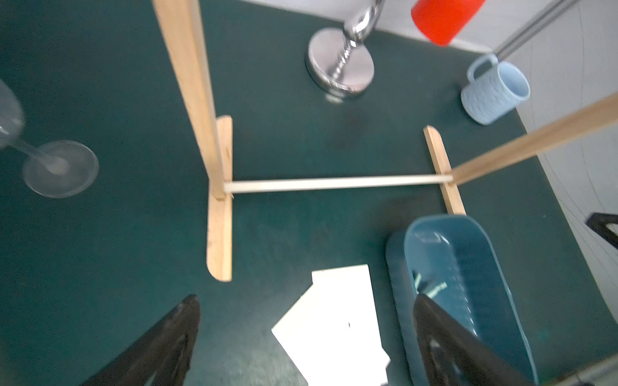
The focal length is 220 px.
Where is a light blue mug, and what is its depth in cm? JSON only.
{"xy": [492, 94], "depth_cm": 47.2}
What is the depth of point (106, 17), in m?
0.34
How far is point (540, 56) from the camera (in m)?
0.59
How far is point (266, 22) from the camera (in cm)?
42.7
